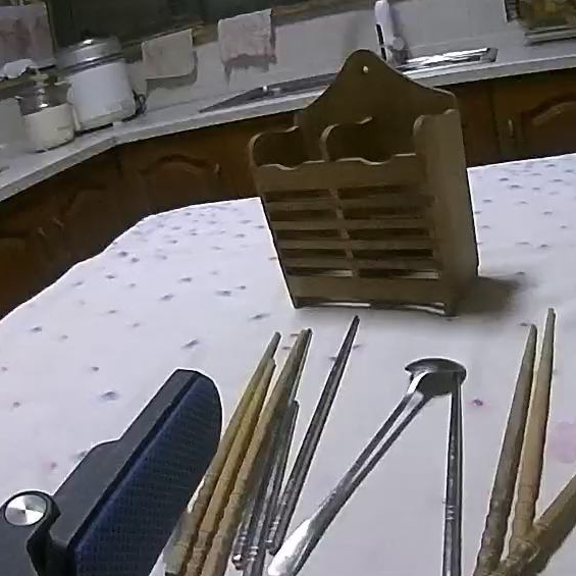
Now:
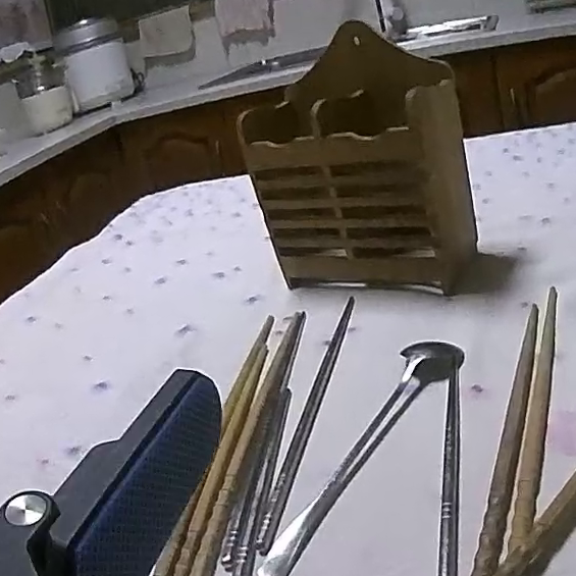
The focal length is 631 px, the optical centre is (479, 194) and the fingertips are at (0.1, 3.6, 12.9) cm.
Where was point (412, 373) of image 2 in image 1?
[416, 387]
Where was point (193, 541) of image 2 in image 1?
[204, 541]
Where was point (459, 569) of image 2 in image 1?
[462, 566]
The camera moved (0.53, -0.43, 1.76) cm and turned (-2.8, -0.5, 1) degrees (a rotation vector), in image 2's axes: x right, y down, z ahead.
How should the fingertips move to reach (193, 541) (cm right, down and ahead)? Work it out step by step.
Match in image 1: (204, 541)
Lens distortion: noticeable, but triangulation still works here
Without the rotation = (204, 541) rotated by (2.8, 0.5, -1) degrees = (223, 505)
Parallax in y = 505 - 541 = -36 px
Pixels from centre = 505 - 194 = 311 px
Depth = (focal length * move down - pixels from centre * move ahead) / parallax = (631 * (-0.43) - 311 * 1.76) / (-36) = (-271.33 - 547.36) / (-36) = -818.69 / (-36) = 22.7 cm
Right of the camera: about -12.7 cm
Down from the camera: about 15.4 cm
Offset = (right, down, depth) - fingertips = (-12.7, 15.4, 22.7) - (0.1, 3.6, 12.9) = (-12.8, 11.8, 9.8) cm
Between the fingers? no
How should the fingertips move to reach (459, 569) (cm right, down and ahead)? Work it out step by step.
Match in image 1: (462, 566)
Lens distortion: noticeable, but triangulation still works here
Without the rotation = (462, 566) rotated by (2.8, 0.5, -1) degrees = (474, 526)
Parallax in y = 526 - 569 = -43 px
Pixels from centre = 526 - 194 = 332 px
Depth = (focal length * move down - pixels from centre * move ahead) / parallax = (631 * (-0.43) - 332 * 1.76) / (-43) = (-271.33 - 584.32) / (-43) = -855.65 / (-43) = 19.9 cm
Right of the camera: about -0.7 cm
Down from the camera: about 13.6 cm
Offset = (right, down, depth) - fingertips = (-0.7, 13.6, 19.9) - (0.1, 3.6, 12.9) = (-0.8, 10.0, 7.0) cm
Between the fingers? no
